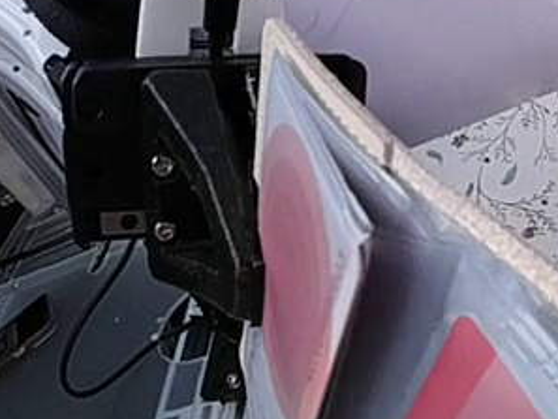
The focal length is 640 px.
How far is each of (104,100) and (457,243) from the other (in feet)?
0.459

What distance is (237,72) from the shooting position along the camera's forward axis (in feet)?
0.622

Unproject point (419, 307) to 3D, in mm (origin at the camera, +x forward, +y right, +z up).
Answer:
(78, 17, -12)

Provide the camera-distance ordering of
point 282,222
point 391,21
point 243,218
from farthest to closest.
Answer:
point 391,21 > point 243,218 > point 282,222

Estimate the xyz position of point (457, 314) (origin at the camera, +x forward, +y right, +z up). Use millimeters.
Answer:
(72, 21, -12)

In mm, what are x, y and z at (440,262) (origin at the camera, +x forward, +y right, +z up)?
(75, 19, -6)

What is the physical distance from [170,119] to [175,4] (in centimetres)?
5.5

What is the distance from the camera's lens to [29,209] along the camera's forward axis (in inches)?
39.13

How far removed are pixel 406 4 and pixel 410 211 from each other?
1.856ft

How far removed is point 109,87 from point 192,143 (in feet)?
0.143

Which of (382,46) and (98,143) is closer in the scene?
(98,143)

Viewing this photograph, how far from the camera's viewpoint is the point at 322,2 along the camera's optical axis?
60.4 cm

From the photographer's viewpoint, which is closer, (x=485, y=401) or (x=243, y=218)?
(x=485, y=401)

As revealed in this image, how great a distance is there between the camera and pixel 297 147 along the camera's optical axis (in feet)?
0.341

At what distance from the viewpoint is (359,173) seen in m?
0.088

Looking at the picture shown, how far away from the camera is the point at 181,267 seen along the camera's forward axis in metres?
0.179

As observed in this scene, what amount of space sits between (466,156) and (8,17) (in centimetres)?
40.1

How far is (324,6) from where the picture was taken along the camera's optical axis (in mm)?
606

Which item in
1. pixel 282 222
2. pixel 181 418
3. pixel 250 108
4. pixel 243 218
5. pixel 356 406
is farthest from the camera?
pixel 181 418

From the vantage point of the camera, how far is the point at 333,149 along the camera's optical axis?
0.093 m

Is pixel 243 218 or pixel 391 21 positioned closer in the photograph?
pixel 243 218

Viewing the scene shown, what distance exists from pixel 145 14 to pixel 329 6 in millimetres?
434

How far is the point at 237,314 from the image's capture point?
0.139 metres
